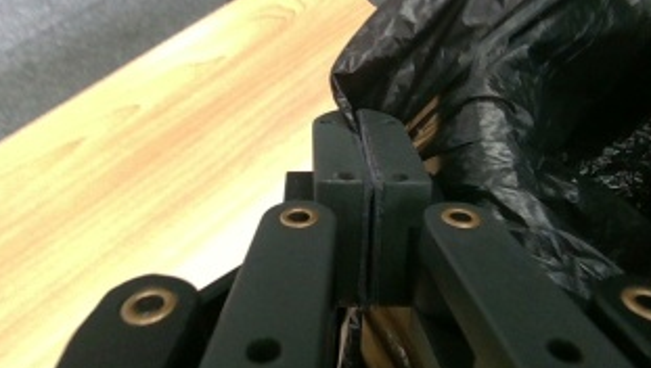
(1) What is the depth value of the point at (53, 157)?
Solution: 36.0 cm
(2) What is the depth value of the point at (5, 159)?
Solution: 35.7 cm
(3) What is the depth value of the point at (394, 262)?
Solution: 9.3 cm
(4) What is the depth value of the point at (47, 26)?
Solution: 113.9 cm
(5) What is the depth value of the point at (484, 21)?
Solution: 13.3 cm
